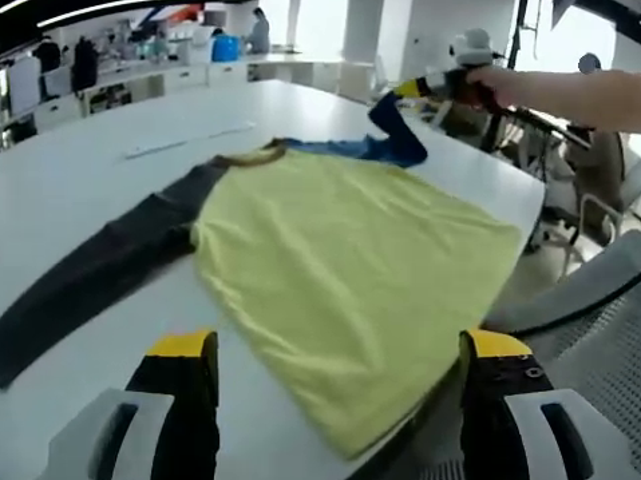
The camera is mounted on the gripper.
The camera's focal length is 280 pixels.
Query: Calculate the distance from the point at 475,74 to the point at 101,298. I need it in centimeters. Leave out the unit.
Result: 55.5
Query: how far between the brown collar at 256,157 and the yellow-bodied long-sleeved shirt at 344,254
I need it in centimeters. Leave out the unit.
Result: 24.8
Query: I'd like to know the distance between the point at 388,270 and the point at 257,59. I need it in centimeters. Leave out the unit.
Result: 293.8
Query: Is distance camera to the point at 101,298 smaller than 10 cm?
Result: No.
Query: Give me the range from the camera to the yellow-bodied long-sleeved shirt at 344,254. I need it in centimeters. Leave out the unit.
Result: 27.7
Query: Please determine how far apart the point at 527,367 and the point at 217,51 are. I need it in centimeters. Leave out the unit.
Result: 281.1
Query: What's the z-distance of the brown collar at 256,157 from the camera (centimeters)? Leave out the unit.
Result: 43.3
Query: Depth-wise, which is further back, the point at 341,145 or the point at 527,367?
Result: point at 341,145
